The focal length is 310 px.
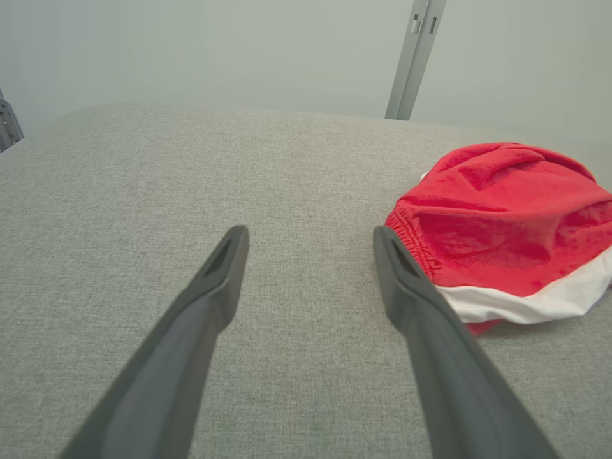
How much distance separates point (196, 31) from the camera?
603mm

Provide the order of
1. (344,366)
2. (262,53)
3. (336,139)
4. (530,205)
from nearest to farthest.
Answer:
1. (344,366)
2. (530,205)
3. (336,139)
4. (262,53)

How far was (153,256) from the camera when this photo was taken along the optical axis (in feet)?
0.693

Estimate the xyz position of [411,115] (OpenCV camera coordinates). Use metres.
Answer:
(0.260, -0.282, 0.764)

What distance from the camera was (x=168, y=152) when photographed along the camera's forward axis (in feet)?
1.015

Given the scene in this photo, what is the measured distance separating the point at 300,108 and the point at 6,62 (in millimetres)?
629

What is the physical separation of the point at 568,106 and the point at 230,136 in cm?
90.8

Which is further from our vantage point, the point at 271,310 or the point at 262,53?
the point at 262,53

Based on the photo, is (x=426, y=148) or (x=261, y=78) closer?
(x=426, y=148)

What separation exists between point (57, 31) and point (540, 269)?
33.68 inches

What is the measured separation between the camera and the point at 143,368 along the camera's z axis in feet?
0.204

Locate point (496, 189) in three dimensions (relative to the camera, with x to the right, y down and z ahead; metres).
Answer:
(0.138, -0.029, 0.225)

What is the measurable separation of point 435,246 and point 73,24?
768mm

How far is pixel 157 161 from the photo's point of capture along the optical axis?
0.966 ft

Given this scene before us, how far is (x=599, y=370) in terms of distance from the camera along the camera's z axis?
193mm

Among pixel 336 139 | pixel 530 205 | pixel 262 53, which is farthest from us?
pixel 262 53

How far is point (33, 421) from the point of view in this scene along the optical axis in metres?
0.140

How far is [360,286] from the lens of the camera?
8.45 inches

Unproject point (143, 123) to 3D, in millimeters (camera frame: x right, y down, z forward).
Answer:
(-190, -123, 355)

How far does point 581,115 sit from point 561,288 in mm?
893

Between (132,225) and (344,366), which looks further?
(132,225)

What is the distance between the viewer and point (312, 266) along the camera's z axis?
8.71 inches

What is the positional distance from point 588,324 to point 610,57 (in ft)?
2.843
